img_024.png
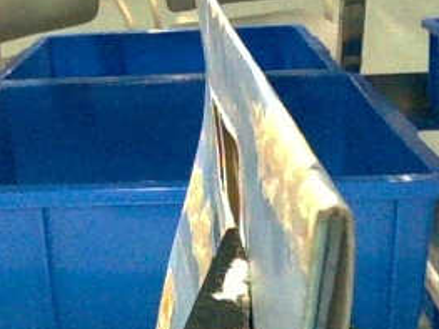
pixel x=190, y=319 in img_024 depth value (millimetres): 79
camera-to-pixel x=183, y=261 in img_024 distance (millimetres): 182
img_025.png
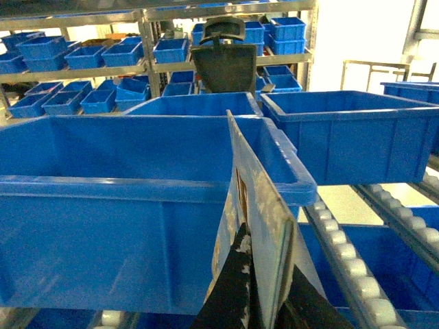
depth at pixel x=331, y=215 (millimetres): 523
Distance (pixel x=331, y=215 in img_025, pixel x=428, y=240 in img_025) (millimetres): 152
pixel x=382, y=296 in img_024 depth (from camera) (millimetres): 583
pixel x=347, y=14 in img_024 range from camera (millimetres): 1095
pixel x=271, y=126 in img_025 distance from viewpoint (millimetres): 457
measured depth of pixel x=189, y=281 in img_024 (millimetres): 171
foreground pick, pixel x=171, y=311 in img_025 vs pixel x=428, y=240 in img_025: pixel x=171, y=311 in img_025
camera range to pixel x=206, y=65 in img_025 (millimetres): 1872
